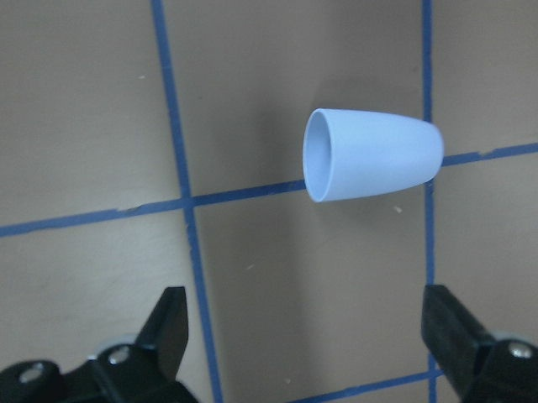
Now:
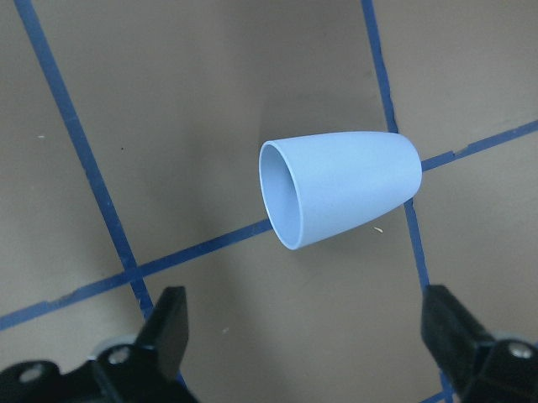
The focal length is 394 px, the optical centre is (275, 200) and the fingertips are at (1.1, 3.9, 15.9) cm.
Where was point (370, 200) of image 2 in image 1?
[391, 172]
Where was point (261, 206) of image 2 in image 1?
[301, 167]
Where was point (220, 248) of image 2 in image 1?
[260, 196]
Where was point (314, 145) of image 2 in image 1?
[355, 117]
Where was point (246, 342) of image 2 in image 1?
[266, 282]
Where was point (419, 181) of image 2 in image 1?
[437, 167]
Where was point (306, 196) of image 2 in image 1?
[339, 160]
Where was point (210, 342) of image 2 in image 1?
[237, 274]
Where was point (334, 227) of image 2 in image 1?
[356, 191]
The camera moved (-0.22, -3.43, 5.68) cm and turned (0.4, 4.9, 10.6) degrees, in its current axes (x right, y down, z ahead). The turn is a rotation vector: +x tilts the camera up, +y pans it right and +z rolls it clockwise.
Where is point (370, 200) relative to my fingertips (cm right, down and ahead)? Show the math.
In image 1: (391, 172)
Lens distortion: small
Without the rotation = (391, 172) rotated by (-0.4, -4.9, -10.6) degrees = (349, 158)
Shift in y = 158 - 200 = -42 px
Pixels from centre = 158 - 200 = -42 px
Depth = (focal length · move down - pixels from centre · move ahead) / shift = (394 · (-3.43) - (-42) · 5.68) / (-42) = (-1351.42 - (-238.56)) / (-42) = -1112.86 / (-42) = 26.5 cm
Right of the camera = (x - centre x) · depth / focal length = (370 - 275) · 26.5 / 394 = 6.4 cm
Down from the camera = (y - centre y) · depth / focal length = (200 - 200) · 26.5 / 394 = 0.0 cm
From the fingertips = (right, down, depth) - fingertips = (6.4, 0.0, 26.5) - (1.1, 3.9, 15.9) = (5.3, -3.9, 10.6) cm
Is that point where the fingertips would close? no
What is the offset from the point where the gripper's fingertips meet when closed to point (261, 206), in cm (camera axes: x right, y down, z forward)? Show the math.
In image 1: (301, 167)
Lens distortion: small
Without the rotation = (301, 167) rotated by (-0.4, -4.9, -10.6) degrees = (261, 169)
Shift in y = 169 - 206 = -37 px
Pixels from centre = 169 - 200 = -31 px
Depth = (focal length · move down - pixels from centre · move ahead) / shift = (394 · (-3.43) - (-31) · 5.68) / (-37) = (-1351.42 - (-176.08)) / (-37) = -1175.34 / (-37) = 31.8 cm
Right of the camera = (x - centre x) · depth / focal length = (261 - 275) · 31.8 / 394 = -1.1 cm
Down from the camera = (y - centre y) · depth / focal length = (206 - 200) · 31.8 / 394 = 0.5 cm
From the fingertips = (right, down, depth) - fingertips = (-1.1, 0.5, 31.8) - (1.1, 3.9, 15.9) = (-2.2, -3.4, 15.9) cm
Is that point where the fingertips would close? no
